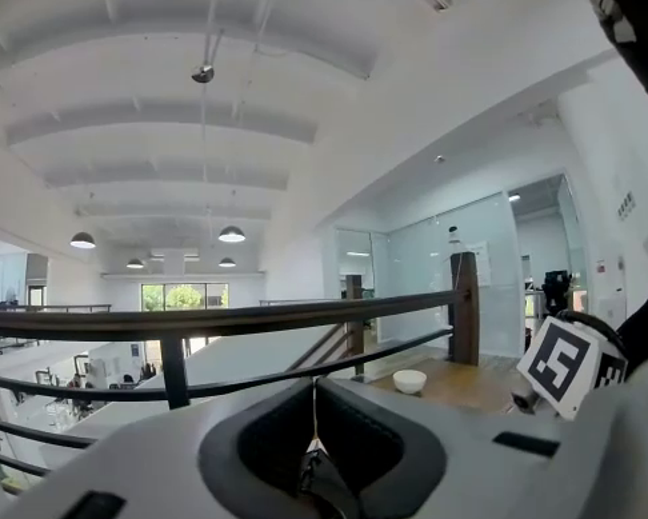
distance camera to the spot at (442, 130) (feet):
4.3
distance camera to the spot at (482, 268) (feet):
8.8
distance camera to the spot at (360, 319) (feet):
2.4
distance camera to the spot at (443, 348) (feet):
9.9
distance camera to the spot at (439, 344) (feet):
10.1
